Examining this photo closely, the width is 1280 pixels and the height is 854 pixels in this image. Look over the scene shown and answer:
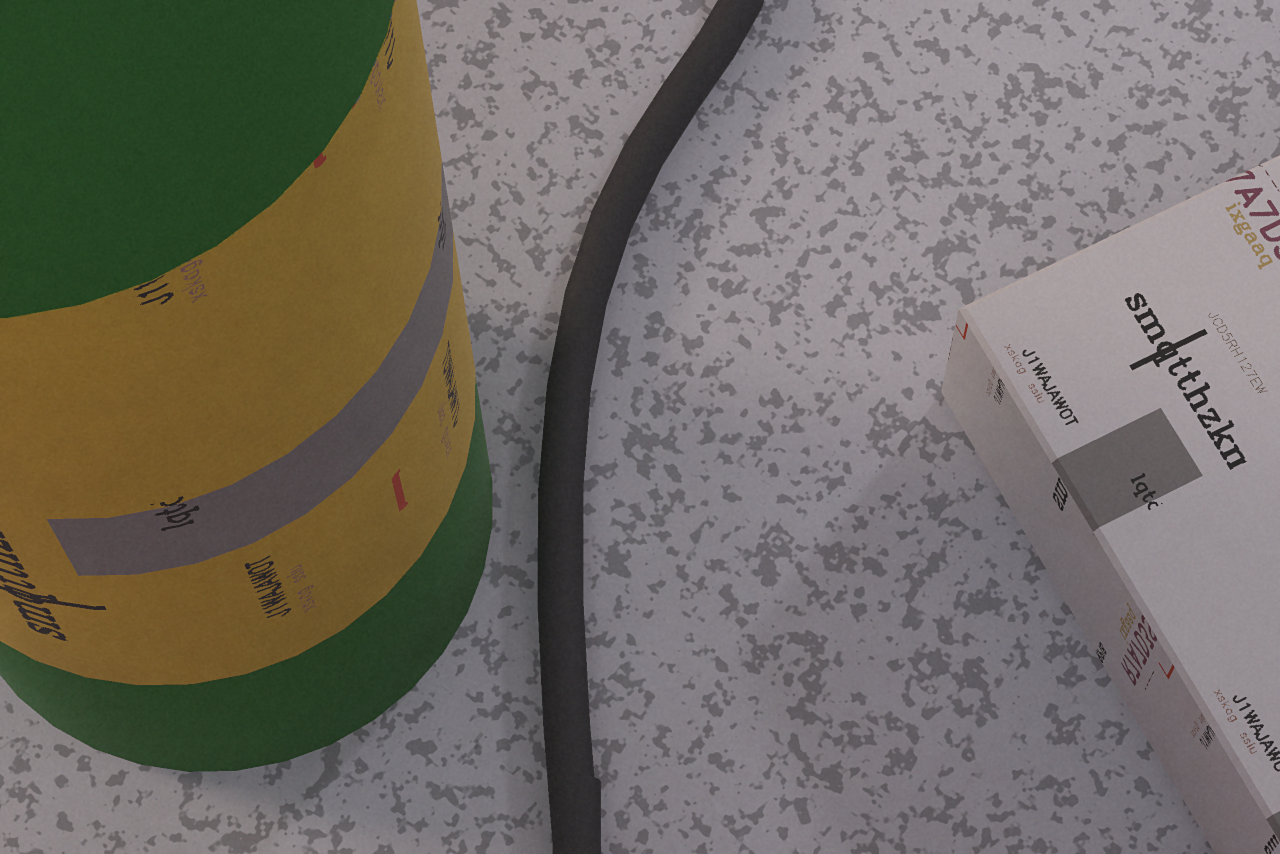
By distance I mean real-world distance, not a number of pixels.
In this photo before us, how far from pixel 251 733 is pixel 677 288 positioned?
91 millimetres

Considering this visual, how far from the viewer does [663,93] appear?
0.439m

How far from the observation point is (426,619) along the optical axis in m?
0.396

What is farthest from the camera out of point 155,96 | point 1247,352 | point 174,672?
point 1247,352

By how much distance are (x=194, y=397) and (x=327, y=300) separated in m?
0.016

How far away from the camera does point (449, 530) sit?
38.4 centimetres

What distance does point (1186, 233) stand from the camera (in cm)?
40.2

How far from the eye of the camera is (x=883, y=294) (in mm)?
433

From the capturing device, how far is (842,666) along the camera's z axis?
41.2cm

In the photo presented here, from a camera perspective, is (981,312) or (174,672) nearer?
(174,672)

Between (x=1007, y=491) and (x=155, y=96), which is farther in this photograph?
(x=1007, y=491)

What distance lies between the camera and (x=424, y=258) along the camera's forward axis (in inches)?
12.67

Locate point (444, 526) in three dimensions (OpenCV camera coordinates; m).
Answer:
(-0.025, 0.013, 0.381)

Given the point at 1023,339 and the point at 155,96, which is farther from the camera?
the point at 1023,339

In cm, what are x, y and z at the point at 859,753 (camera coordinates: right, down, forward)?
(3.0, 4.4, 40.7)

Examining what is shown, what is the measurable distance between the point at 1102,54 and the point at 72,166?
0.233m

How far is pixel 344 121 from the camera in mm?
275

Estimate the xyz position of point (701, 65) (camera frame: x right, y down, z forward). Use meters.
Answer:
(0.009, -0.053, 0.440)

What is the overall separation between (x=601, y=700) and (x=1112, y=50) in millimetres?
125

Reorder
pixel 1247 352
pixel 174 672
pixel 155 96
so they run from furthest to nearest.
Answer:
pixel 1247 352, pixel 174 672, pixel 155 96

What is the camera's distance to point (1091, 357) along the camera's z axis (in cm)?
39.6

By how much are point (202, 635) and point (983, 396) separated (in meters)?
0.115

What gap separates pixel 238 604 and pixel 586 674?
7.2cm
